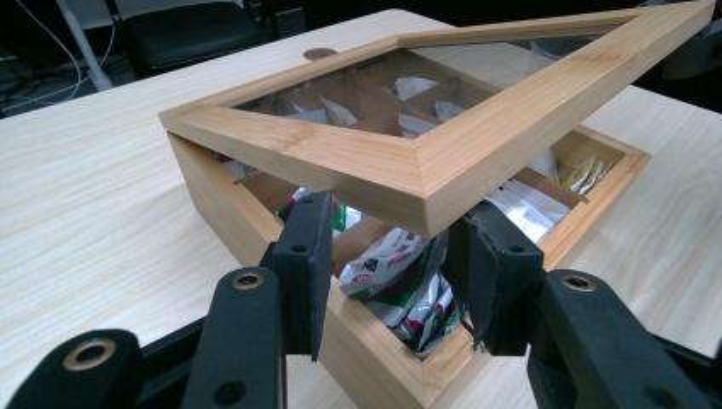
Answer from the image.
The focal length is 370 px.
Query: What distance separates point column 179, row 302 from the camera? I need it in cm. A rough figure will do.
Result: 24 cm.
Query: Checking: how far is point column 128, row 70 from my camera right now? I need it in cm. A rough figure will do.
Result: 180 cm.
Query: Camera-to-point column 336, row 72 range? I need it in cm. A rough figure will do.
Result: 31 cm.
Query: What depth does the camera see point column 373, row 329 at? I need it in cm. A rough figure will do.
Result: 15 cm.
Query: I wonder if point column 217, row 239 is further away from the camera than point column 365, row 317.
Result: Yep.
Query: I want to know how far point column 164, row 276 is from the camera. I need it in cm. A rough figure will do.
Result: 25 cm.
Query: Measure how far point column 179, row 302 and point column 217, row 239 are from each other. I need it in cm. A rough figure will do.
Result: 5 cm.
